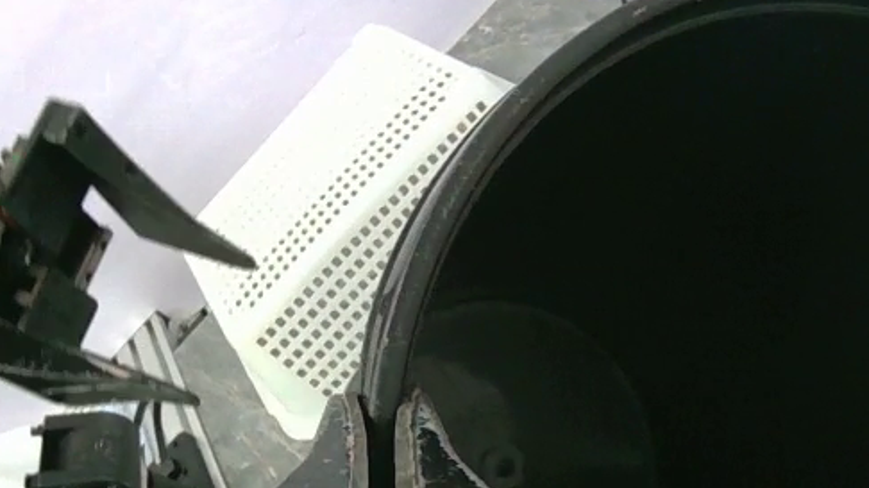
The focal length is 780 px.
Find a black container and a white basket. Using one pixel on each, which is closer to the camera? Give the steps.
Black container: at (764, 319), depth ≈ 21.0 cm
White basket: at (312, 208), depth ≈ 59.6 cm
Depths: 21.0 < 59.6
Closer to the camera: black container
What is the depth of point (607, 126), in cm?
17.9
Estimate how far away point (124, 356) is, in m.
0.856
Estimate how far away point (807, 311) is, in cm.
20.5
